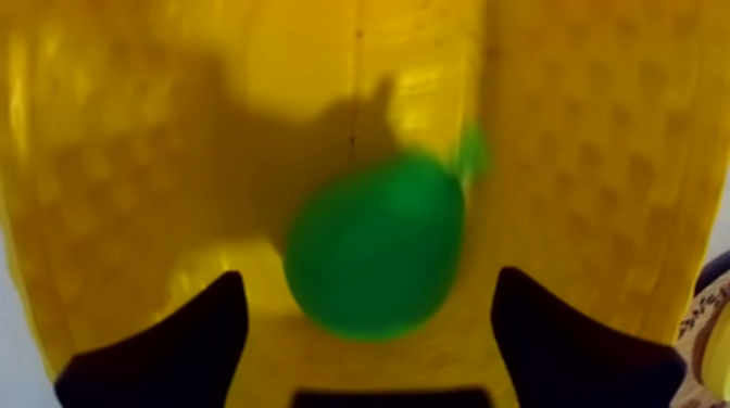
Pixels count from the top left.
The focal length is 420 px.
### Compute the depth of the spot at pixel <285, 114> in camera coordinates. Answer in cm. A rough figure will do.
17 centimetres

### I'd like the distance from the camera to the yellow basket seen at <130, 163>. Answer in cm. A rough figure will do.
12 centimetres

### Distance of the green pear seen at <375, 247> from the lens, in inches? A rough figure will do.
7 inches

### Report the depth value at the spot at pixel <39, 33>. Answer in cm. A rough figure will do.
7 centimetres

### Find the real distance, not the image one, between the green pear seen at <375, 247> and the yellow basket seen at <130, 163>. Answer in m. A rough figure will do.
0.11 metres

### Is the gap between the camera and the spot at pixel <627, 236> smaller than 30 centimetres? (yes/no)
yes

